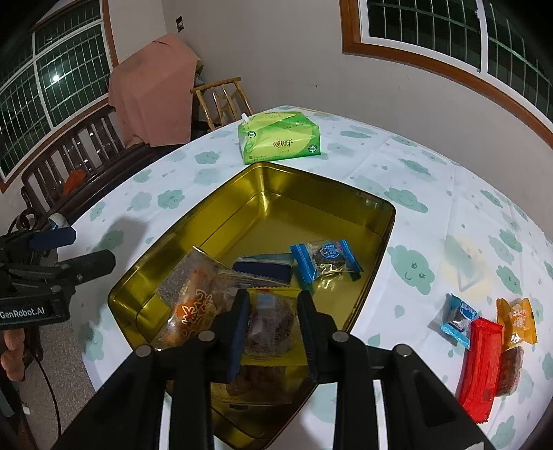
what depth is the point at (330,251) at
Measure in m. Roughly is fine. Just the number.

0.19

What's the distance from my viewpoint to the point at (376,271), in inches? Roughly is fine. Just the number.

5

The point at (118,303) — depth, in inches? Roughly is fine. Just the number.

6

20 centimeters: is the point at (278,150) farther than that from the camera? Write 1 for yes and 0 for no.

1

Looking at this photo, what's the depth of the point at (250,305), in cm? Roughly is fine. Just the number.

11

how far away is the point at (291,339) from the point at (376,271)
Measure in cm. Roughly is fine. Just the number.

8

